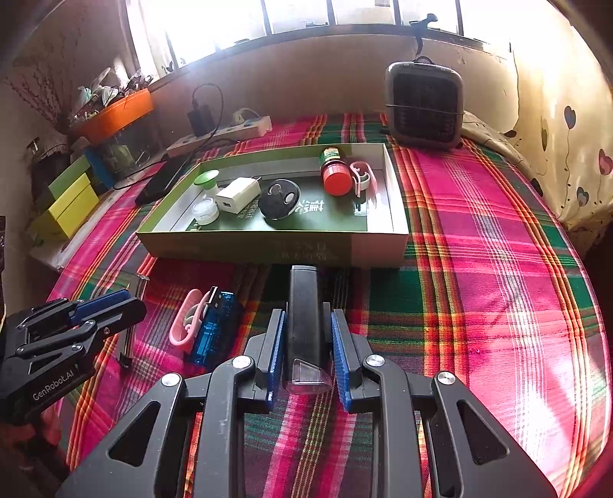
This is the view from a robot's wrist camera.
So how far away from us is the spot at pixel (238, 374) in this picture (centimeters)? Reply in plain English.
In this image, the depth of the spot at pixel (238, 374) is roughly 7.1 centimeters.

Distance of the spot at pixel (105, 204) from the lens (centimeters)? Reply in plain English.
The z-distance from the camera to the spot at pixel (105, 204) is 39.8 centimeters.

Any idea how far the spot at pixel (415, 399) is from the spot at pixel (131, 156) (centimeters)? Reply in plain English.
The straight-line distance between the spot at pixel (415, 399) and the spot at pixel (131, 156) is 73.3 centimeters.

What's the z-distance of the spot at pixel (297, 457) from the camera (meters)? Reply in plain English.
The distance between the lens and the spot at pixel (297, 457) is 0.092 meters.

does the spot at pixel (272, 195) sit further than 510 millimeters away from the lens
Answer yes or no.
no

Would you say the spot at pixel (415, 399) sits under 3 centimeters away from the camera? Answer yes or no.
no

